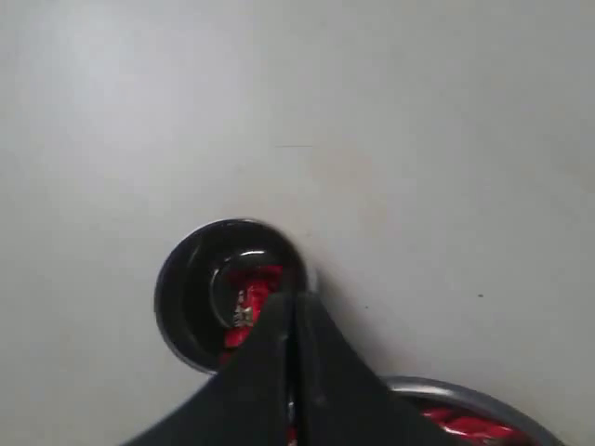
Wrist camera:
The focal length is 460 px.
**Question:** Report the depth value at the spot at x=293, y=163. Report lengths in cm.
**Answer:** 28.0 centimetres.

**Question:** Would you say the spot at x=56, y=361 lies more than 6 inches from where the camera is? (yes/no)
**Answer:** Yes.

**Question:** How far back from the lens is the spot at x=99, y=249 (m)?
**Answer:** 0.277 metres.

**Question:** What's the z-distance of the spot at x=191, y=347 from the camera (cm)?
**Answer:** 20.0 centimetres.

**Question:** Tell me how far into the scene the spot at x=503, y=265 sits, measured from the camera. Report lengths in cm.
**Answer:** 26.6 centimetres.

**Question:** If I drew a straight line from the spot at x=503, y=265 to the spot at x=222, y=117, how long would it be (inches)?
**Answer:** 7.4 inches.

